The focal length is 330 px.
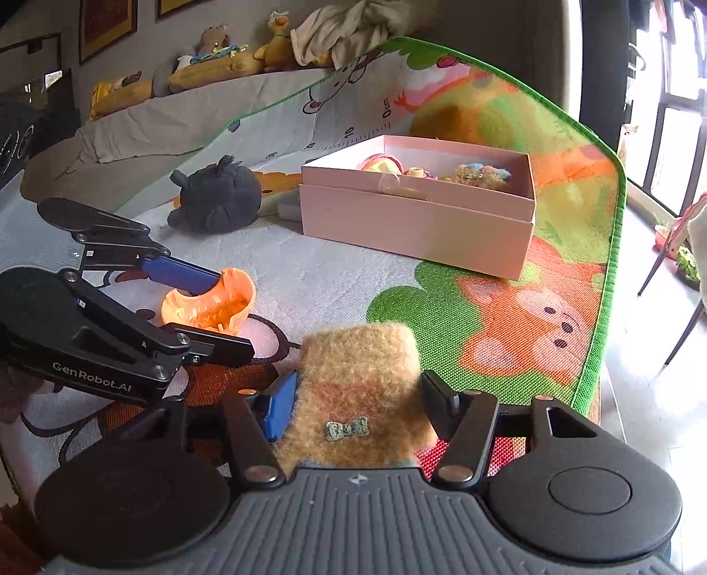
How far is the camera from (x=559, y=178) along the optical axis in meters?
0.346

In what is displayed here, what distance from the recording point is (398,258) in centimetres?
26.7

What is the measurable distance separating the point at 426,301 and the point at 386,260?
0.059m

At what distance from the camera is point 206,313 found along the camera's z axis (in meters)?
0.185

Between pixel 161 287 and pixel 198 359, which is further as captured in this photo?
pixel 161 287

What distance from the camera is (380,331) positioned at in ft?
0.525

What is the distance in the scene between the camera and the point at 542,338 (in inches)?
7.43

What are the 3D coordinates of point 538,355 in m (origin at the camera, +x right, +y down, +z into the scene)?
(0.110, 0.035, 0.178)

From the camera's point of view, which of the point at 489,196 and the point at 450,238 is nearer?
the point at 489,196

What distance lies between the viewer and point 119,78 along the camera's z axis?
47.72 inches

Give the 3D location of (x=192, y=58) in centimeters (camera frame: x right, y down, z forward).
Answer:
(-72.5, -105.0, 102.6)

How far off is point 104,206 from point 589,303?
3.730 feet

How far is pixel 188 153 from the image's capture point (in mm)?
1143

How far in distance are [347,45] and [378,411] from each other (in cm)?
112.6

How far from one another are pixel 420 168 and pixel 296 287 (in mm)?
251

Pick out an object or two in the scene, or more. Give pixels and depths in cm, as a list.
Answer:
- orange toy (208, 305): 18.7 cm
- tan fuzzy sock (358, 354): 15.2 cm

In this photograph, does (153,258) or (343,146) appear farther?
(343,146)

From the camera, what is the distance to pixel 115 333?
11.0 cm
